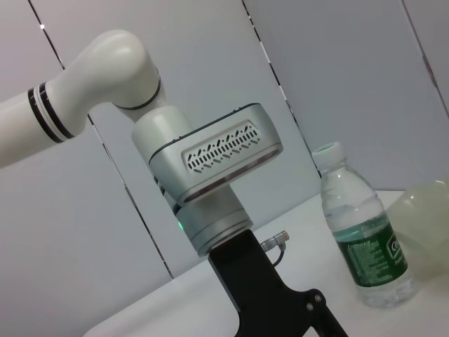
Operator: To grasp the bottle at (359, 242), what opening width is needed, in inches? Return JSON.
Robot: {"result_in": 2.3}
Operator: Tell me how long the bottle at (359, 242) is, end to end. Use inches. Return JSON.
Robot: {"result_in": 7.1}
